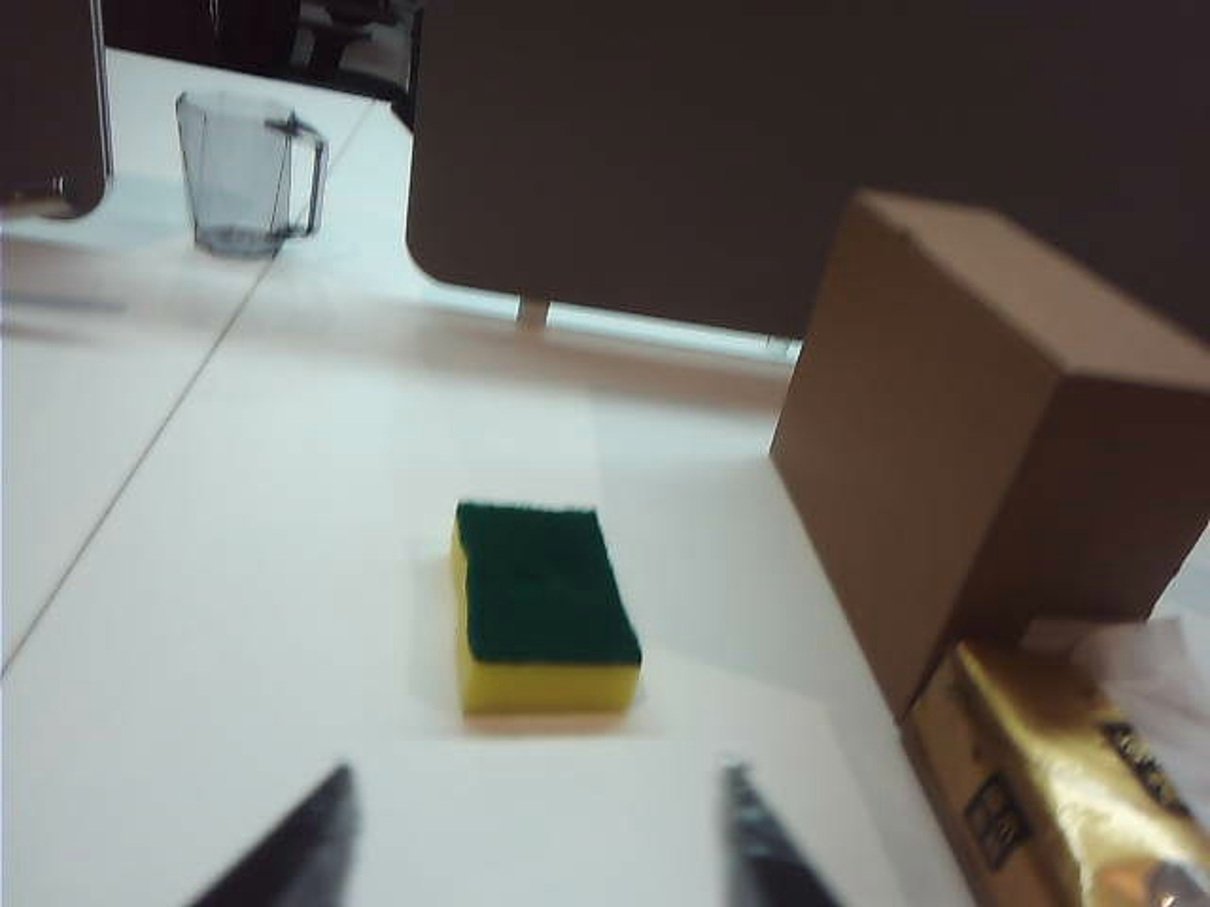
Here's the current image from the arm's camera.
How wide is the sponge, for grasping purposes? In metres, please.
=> About 0.068 m.
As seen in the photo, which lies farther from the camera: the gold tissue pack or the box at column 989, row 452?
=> Farther: the box
